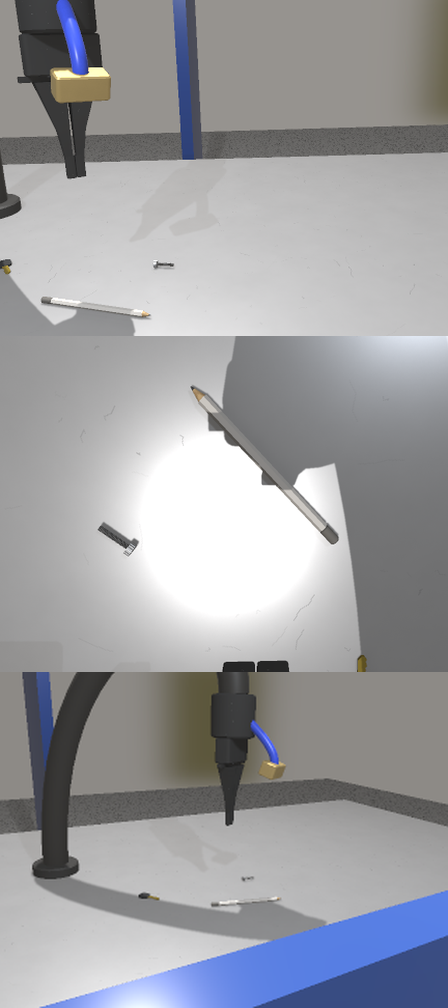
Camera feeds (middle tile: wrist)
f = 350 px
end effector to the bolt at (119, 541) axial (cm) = 13.1
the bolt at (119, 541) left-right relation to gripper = left
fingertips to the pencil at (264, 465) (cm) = 14.1
